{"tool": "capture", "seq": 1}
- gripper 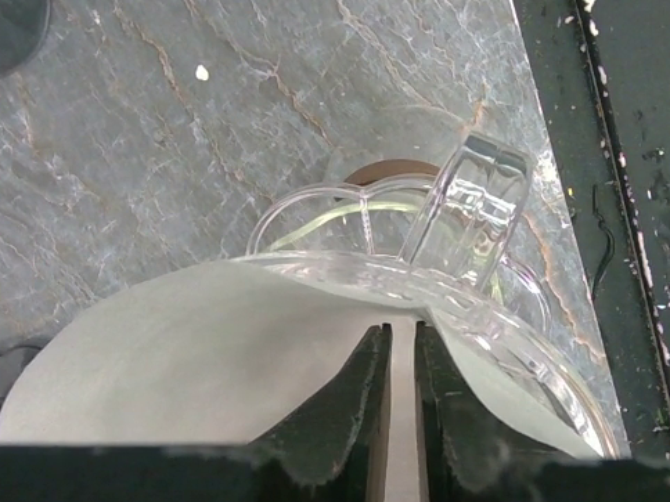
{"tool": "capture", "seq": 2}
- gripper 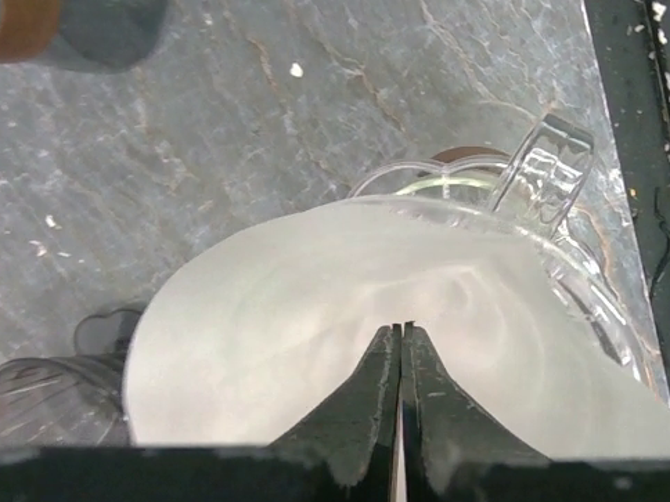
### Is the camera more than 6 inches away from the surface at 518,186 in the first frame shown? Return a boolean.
true

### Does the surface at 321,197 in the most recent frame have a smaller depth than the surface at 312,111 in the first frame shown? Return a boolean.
false

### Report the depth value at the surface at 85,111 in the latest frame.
approximately 15.0 inches

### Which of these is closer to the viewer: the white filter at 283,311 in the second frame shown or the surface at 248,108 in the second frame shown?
the white filter at 283,311 in the second frame shown

